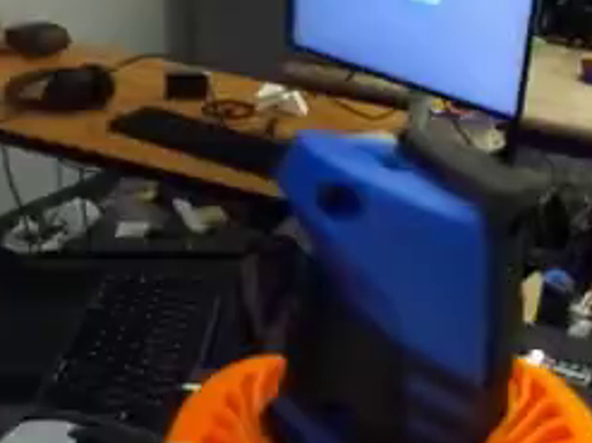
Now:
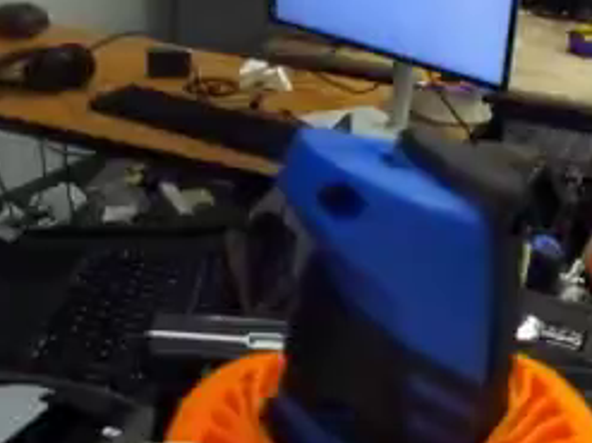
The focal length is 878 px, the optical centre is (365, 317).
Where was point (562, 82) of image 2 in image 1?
[573, 110]
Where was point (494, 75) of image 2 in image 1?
[509, 105]
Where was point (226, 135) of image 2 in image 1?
[242, 158]
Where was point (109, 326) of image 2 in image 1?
[127, 352]
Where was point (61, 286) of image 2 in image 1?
[80, 309]
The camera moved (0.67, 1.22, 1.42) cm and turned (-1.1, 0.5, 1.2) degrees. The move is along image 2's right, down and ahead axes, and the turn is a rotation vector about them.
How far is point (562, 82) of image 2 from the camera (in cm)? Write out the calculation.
Same point in image 1: (573, 110)
Lens distortion: small
Corrected for the turn = (573, 110) rotated by (1.1, -0.5, -1.2) degrees = (561, 88)
Parallax in y = 88 - 82 = 6 px, too small to triangulate
Depth ≈ 229.8 cm
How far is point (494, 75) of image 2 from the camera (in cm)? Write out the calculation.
Same point in image 1: (509, 105)
Lens distortion: small
Corrected for the turn = (509, 105) rotated by (1.1, -0.5, -1.2) degrees = (497, 84)
Parallax in y = 84 - 75 = 9 px, too small to triangulate
Depth ≈ 144.3 cm
